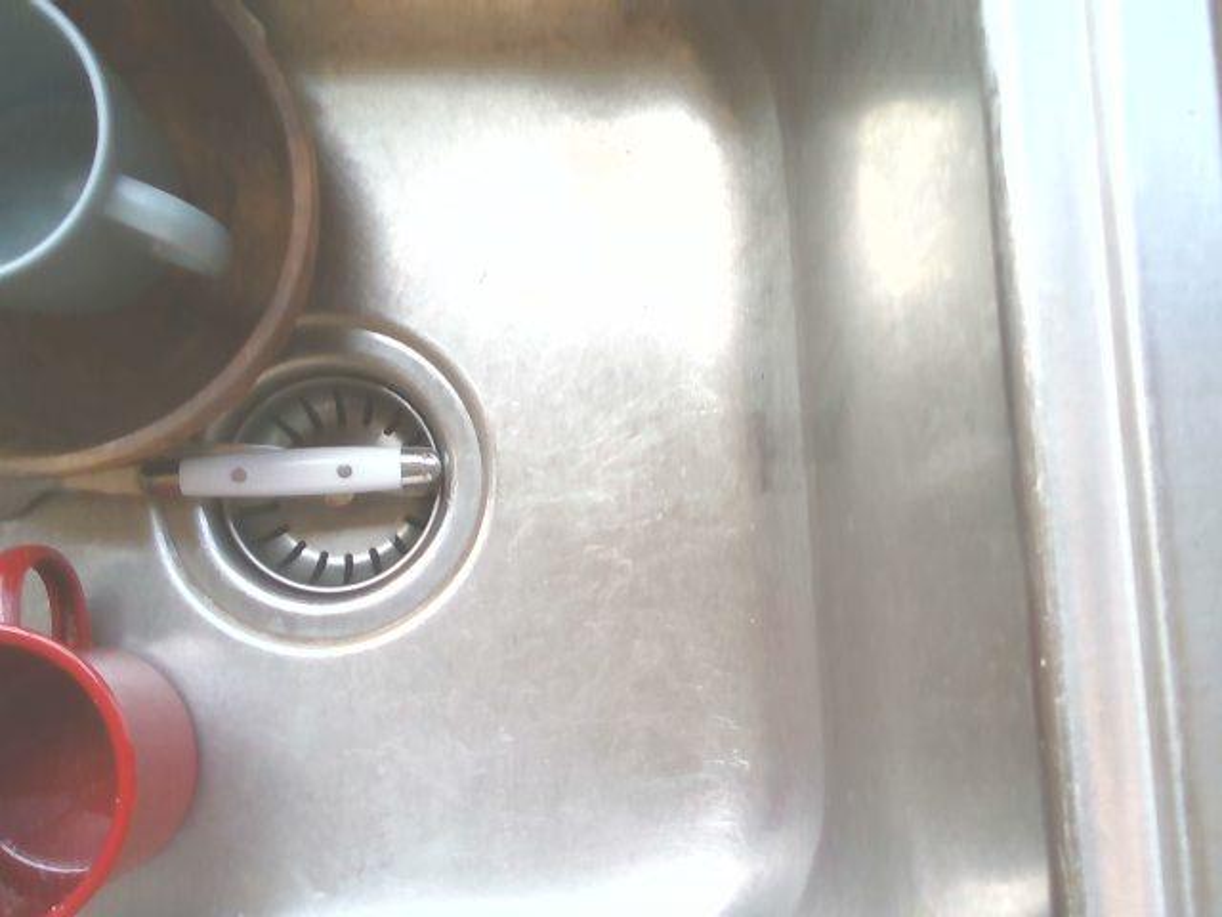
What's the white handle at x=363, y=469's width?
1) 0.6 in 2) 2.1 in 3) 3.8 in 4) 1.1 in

1

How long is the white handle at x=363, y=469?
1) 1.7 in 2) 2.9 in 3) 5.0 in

2

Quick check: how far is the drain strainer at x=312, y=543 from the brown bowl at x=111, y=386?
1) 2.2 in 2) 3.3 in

2

